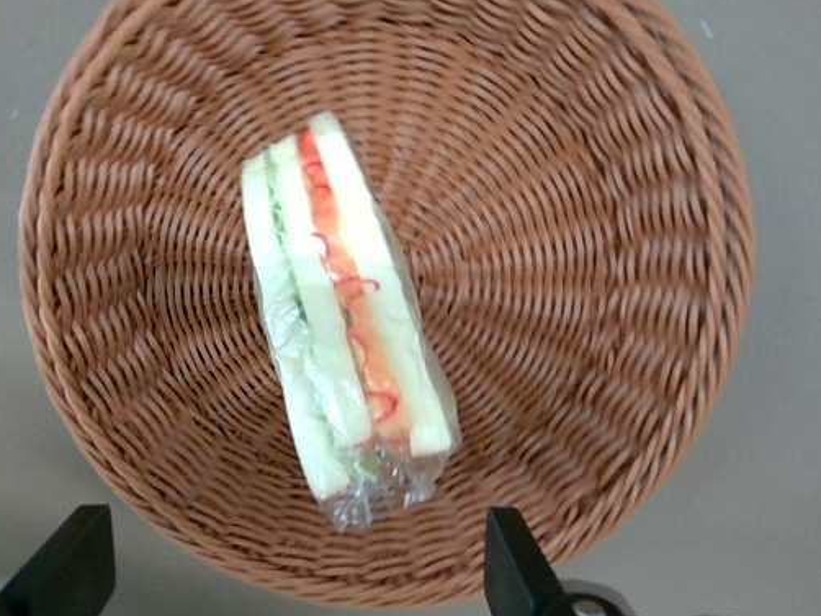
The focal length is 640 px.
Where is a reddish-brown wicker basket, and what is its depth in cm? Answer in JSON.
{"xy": [592, 241], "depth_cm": 28.8}
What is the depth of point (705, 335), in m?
0.251
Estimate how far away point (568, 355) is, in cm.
30.0
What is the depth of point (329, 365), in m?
0.214
